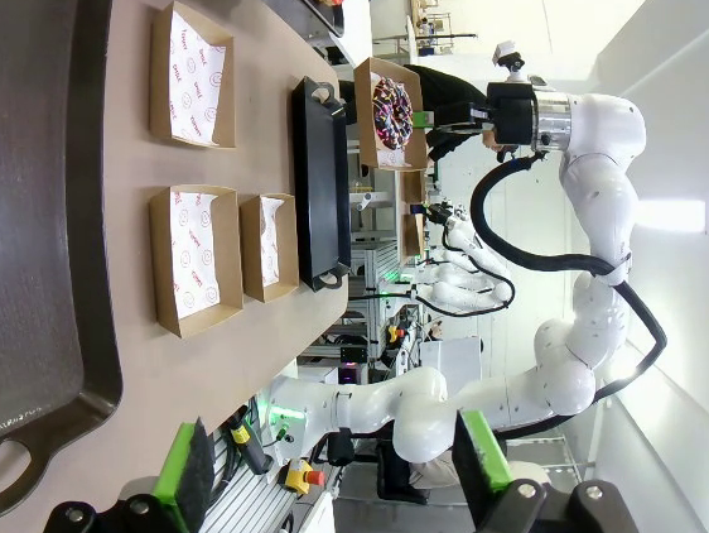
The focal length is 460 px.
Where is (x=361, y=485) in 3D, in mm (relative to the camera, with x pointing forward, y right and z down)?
(4042, 74, 2093)

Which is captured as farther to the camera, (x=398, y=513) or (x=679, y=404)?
(x=398, y=513)

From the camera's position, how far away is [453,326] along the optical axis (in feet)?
13.000

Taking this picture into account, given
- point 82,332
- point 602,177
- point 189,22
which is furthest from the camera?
point 602,177

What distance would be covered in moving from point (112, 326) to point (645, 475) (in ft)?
11.633

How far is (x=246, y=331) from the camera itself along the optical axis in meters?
0.611

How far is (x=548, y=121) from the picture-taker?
562mm

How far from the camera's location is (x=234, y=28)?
1.854 ft

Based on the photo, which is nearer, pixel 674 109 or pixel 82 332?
pixel 82 332

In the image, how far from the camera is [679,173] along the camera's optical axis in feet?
7.923

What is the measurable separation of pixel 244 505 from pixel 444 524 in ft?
11.647

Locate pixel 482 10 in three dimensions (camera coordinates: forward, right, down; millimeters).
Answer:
(3597, 1167, -2315)

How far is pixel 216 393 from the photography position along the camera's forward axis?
52.1 cm

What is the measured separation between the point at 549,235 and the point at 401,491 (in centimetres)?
282.2

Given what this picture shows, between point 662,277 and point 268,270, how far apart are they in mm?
3043

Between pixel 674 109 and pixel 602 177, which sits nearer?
pixel 602 177

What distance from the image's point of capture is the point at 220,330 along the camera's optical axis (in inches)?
21.35

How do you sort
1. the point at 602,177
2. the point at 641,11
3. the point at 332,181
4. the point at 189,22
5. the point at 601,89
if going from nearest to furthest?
1. the point at 189,22
2. the point at 602,177
3. the point at 332,181
4. the point at 641,11
5. the point at 601,89

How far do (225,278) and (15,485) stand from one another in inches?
13.82

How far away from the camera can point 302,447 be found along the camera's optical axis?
101.6 cm

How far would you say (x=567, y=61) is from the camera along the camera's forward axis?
359.2 centimetres

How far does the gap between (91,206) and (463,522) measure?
14.078ft

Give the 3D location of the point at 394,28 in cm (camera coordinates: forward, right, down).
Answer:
(370.8, 36.3, -212.4)
